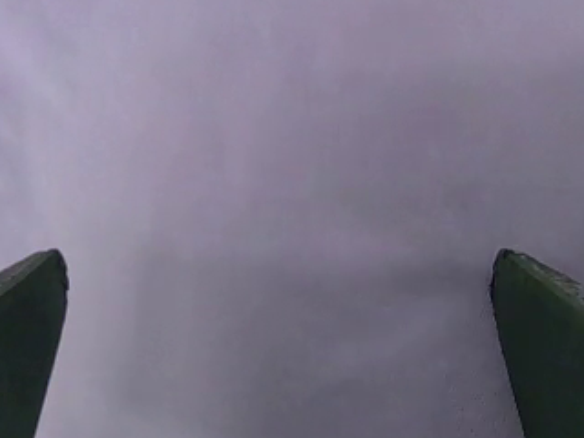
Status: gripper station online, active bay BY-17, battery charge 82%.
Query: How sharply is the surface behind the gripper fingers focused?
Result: It is blurry.
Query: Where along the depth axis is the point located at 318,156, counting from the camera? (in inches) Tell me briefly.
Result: Around 7.2 inches.
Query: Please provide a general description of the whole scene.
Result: Two dark gripper fingers enter the view from the lower left and lower right edges. Behind them, a blurred, greyish-lavender surface with soft variations in shading fills the frame. No distinct object is visible between the fingers.
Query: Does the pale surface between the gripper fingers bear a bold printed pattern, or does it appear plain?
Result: It appears plain.
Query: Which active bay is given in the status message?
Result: The active bay is BY-17.
